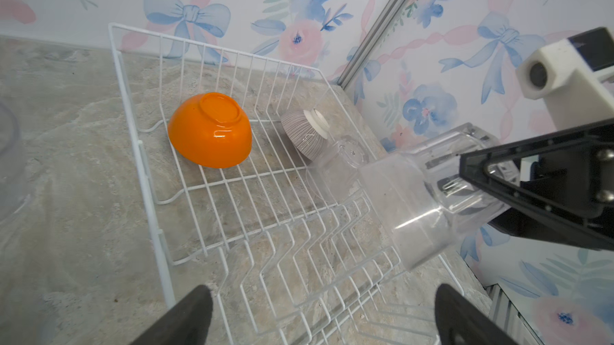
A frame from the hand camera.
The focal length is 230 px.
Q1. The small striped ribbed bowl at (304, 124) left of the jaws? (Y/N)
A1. Y.

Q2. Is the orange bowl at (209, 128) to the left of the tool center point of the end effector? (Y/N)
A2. Y.

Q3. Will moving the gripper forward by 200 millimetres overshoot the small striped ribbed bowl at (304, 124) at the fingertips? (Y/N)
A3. N.

